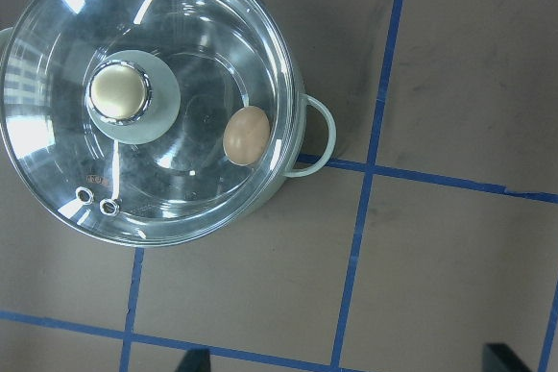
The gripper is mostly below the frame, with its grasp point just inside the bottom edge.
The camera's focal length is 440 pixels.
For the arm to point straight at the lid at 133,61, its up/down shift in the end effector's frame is 13.6 cm up.
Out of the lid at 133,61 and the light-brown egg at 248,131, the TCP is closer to the lid.
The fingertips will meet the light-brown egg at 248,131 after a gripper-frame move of 7.1 cm to the left, 9.1 cm up and 27.1 cm forward.
